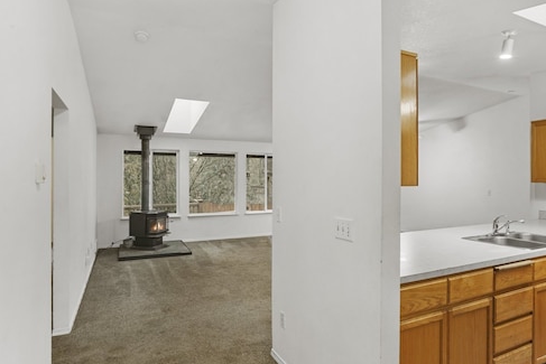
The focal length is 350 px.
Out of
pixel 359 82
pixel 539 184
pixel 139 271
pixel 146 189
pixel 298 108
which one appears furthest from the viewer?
pixel 146 189

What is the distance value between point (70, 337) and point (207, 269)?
7.72ft

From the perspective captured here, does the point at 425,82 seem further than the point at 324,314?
Yes

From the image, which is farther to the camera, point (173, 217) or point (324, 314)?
point (173, 217)

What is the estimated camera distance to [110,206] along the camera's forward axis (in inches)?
274

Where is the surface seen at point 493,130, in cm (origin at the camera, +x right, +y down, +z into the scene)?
(395, -92, 620)

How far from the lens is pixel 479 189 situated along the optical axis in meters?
6.49

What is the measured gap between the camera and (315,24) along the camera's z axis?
7.19 feet

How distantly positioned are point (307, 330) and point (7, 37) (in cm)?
218

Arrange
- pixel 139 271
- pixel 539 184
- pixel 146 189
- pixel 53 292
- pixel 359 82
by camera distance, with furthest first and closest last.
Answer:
pixel 146 189 → pixel 139 271 → pixel 539 184 → pixel 53 292 → pixel 359 82

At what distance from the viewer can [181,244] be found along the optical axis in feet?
22.7

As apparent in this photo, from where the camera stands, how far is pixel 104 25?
3.35 m

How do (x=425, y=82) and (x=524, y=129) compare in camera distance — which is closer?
(x=425, y=82)

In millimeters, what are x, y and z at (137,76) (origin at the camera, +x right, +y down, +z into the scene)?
(-1691, -1318, 4504)

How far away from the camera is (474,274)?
2.02 meters

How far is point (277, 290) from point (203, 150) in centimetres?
541

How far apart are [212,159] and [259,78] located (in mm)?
3366

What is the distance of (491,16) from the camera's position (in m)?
2.64

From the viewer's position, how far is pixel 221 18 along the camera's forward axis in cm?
302

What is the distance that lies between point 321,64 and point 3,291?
6.33ft

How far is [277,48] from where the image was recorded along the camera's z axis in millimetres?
2663

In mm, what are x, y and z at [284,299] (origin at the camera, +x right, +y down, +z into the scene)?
(83, 847, 2551)

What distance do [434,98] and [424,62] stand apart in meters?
1.86
